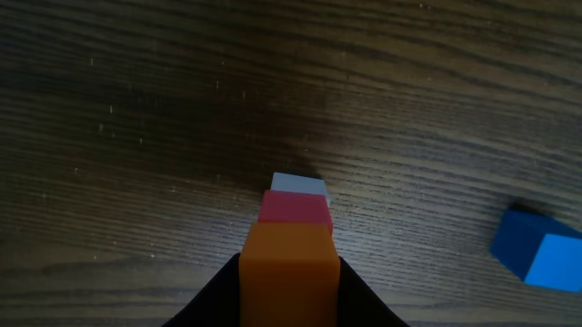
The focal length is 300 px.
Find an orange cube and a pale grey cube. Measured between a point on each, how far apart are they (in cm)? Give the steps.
Orange cube: pixel (290, 271), depth ≈ 7.6 cm
Pale grey cube: pixel (298, 184), depth ≈ 13.8 cm
Offset across the image ≈ 1.9 cm
Depth offset = 13.8 − 7.6 = 6.2 cm
Straight-line distance = √(offset across the image² + depth offset²) = √(1.9² + 6.2²) = 6.5 cm
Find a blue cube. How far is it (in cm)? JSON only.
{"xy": [538, 252], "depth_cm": 13.0}
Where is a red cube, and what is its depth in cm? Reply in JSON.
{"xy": [296, 208], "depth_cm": 10.9}
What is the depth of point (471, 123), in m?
0.141
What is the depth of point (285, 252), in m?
0.079
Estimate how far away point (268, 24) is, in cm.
13.1
